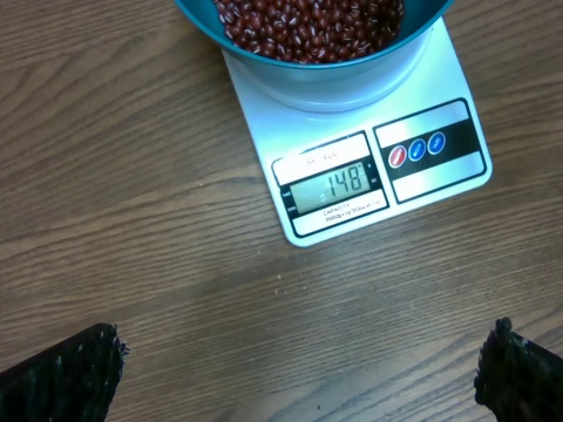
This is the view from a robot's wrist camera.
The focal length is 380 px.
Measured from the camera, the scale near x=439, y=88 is 26.0 centimeters away.
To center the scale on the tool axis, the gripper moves 9.0 centimeters to the right and 3.4 centimeters up.
